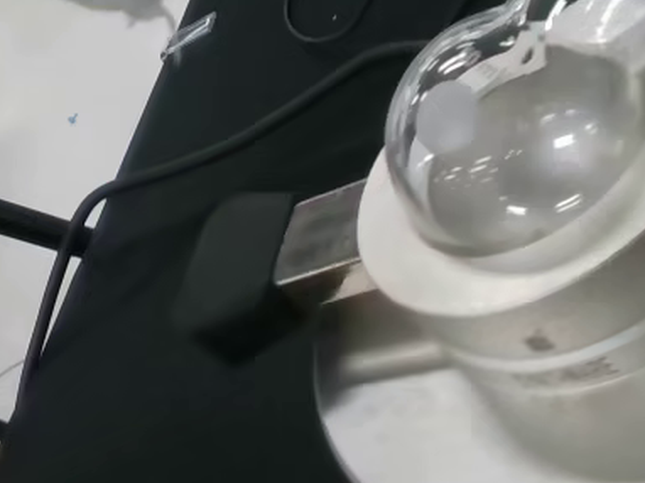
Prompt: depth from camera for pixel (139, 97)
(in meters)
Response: Approximately 2.862 meters.

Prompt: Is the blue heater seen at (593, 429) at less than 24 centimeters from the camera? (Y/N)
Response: Y.

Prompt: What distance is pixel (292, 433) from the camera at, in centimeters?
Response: Approximately 38.7 centimeters.

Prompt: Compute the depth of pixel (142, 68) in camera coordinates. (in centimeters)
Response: Approximately 297.5 centimeters.

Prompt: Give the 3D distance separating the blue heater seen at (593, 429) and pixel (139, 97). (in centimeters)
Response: Approximately 276.7 centimeters.

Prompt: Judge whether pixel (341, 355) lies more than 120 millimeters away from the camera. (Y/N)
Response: Y.

